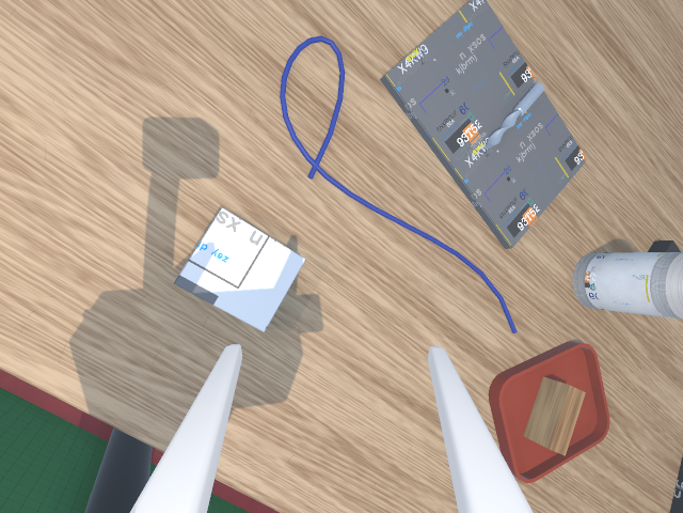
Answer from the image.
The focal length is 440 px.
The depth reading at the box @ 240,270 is 32.6 centimeters.
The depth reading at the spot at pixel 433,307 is 41.8 centimeters.
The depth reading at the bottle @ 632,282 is 42.1 centimeters.
